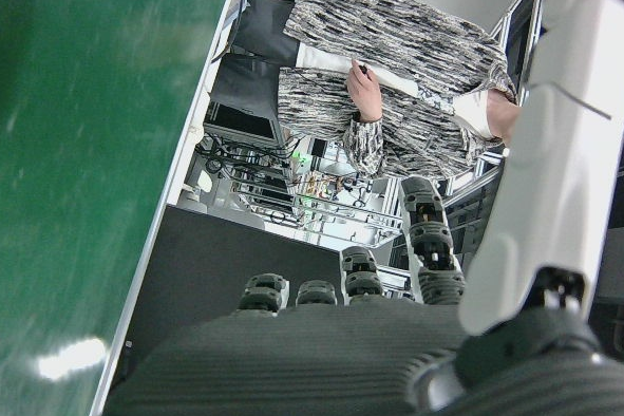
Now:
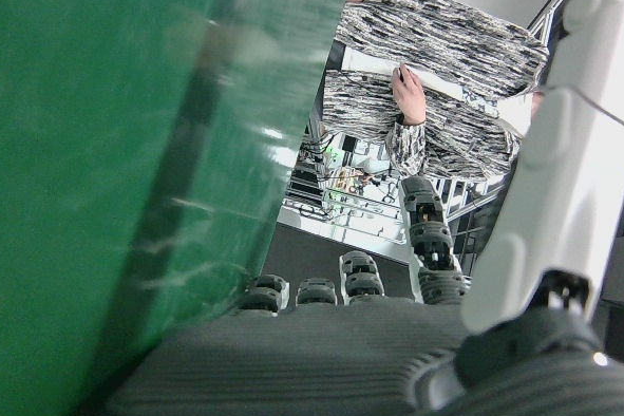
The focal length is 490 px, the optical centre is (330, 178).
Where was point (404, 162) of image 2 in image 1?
[362, 160]
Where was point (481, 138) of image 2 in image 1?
[438, 136]
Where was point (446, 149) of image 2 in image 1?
[404, 147]
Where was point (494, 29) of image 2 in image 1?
[448, 25]
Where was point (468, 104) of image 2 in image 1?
[424, 100]
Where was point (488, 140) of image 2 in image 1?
[445, 138]
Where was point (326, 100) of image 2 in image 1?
[281, 98]
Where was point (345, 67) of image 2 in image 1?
[300, 64]
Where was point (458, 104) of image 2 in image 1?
[414, 101]
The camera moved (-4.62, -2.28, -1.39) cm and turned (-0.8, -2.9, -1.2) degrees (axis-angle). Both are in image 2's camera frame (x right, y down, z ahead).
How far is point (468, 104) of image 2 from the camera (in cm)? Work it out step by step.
Same point in image 1: (424, 100)
Lens distortion: small
With the camera's turn undone = (424, 100) rotated by (0.8, 2.9, 1.2) degrees = (452, 94)
Parallax in x = 452 - 468 = -16 px
Pixels from centre = 452 - 330 = 122 px
Depth = (focal length × move right - pixels from centre × move ahead) / parallax = (490 × (-4.62) - 122 × (-1.39)) / (-16) = (-2263.8 - (-169.58)) / (-16) = -2094.22 / (-16) = 130.9 cm
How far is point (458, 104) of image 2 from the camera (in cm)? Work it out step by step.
Same point in image 1: (414, 101)
Lens distortion: small
With the camera's turn undone = (414, 101) rotated by (0.8, 2.9, 1.2) degrees = (442, 95)
Parallax in x = 442 - 458 = -16 px
Pixels from centre = 442 - 330 = 112 px
Depth = (focal length × move right - pixels from centre × move ahead) / parallax = (490 × (-4.62) - 112 × (-1.39)) / (-16) = (-2263.8 - (-155.68)) / (-16) = -2108.12 / (-16) = 131.8 cm
